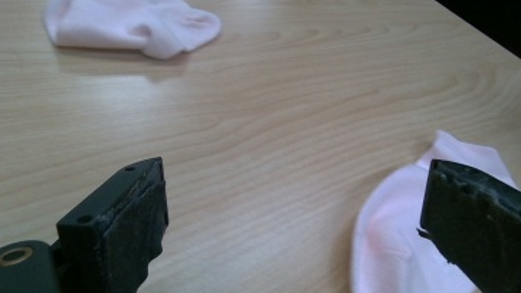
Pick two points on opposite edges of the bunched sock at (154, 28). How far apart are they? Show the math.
Actual span ≈ 12.1 cm
Opposite edges: (46, 28), (220, 28)
Span in pixels = 220 − 46 = 174 px
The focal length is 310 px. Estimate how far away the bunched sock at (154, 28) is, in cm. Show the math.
Distance = focal length × actual span ÷ span in pixels = 310 × 12.1 ÷ 174 = 21.6 cm
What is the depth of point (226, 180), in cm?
16.9
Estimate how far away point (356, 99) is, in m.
0.26
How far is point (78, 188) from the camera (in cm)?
14.2
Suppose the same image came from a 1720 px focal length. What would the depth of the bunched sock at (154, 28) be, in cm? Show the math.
Distance = focal length × actual span ÷ span in pixels = 1720 × 12.1 ÷ 174 = 119.6 cm
